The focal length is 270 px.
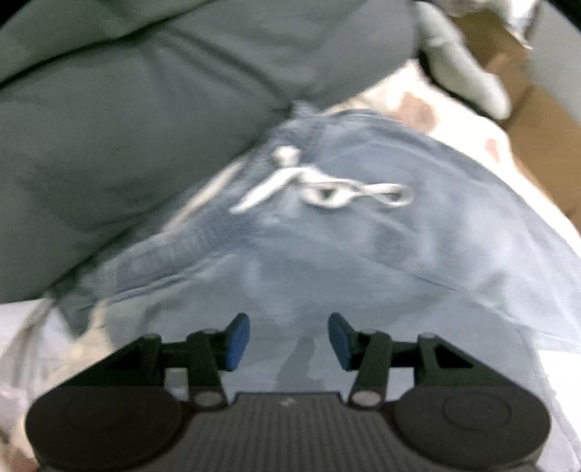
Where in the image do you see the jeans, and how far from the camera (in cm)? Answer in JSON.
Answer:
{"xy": [363, 261], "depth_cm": 24.2}

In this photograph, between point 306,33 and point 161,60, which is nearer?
point 161,60

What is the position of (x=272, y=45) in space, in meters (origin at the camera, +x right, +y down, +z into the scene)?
(-0.012, -0.203, 0.216)

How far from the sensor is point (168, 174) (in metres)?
0.225

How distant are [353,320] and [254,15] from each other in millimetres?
292

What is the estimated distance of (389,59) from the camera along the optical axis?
296mm

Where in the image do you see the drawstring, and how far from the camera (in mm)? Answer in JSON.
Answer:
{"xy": [320, 189], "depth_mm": 266}

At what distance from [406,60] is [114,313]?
47.9 cm

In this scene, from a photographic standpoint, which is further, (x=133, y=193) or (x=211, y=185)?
(x=211, y=185)

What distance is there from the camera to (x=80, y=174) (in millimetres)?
160

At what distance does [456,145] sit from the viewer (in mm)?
333

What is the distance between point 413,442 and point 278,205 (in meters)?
0.231

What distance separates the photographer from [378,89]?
0.353 metres

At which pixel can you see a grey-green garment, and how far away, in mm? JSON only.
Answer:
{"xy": [145, 109], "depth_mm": 179}

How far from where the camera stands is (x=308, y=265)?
0.778 feet

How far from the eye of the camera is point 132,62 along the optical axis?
15.3 centimetres

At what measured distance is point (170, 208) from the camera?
262 millimetres

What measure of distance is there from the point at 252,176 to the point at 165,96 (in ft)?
0.368

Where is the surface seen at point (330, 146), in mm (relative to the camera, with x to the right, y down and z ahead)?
(51, -112, 284)

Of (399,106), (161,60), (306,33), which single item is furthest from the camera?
(399,106)
